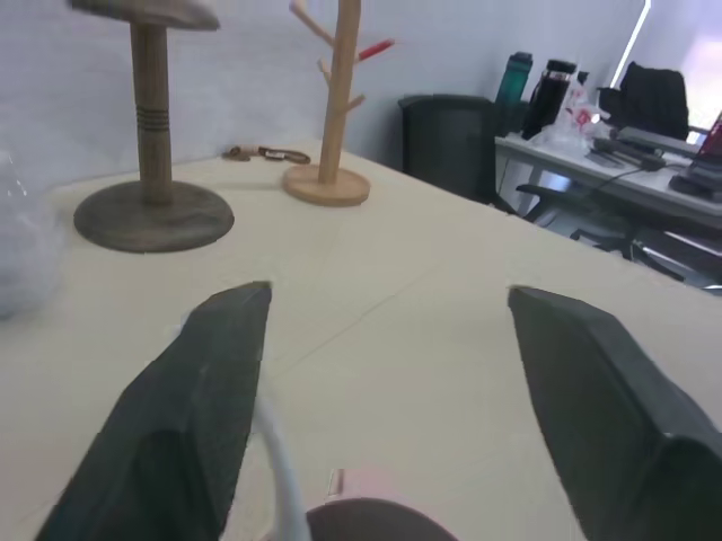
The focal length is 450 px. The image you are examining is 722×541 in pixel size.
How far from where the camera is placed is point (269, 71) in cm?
66.2

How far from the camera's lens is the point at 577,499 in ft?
0.238

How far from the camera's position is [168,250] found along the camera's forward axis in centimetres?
41.9

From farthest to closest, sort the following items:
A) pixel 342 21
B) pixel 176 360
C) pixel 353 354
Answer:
pixel 342 21
pixel 353 354
pixel 176 360

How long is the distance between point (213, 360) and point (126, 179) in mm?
551

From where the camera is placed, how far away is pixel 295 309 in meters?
0.384

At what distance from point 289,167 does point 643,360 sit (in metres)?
0.650

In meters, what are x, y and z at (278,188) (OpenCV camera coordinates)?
(-0.112, -0.113, 0.602)

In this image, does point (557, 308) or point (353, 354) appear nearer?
point (557, 308)

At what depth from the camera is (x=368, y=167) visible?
0.737 meters

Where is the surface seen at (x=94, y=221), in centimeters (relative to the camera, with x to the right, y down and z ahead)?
(-26.4, -5.0, 43.6)

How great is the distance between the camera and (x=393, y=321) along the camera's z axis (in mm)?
391

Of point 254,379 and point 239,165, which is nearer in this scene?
point 254,379

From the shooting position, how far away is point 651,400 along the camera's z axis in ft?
0.203

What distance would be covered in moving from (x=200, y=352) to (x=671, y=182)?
1442 mm

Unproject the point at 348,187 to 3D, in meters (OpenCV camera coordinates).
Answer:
(-0.018, -0.118, 0.621)

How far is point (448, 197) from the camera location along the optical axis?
0.682 metres

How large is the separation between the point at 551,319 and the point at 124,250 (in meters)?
0.413

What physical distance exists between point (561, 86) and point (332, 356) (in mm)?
1375

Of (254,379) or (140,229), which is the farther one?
(140,229)

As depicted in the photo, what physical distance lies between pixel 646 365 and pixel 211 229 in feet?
1.430

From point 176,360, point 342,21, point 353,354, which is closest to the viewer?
point 176,360

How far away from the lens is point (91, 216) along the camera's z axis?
0.441 m
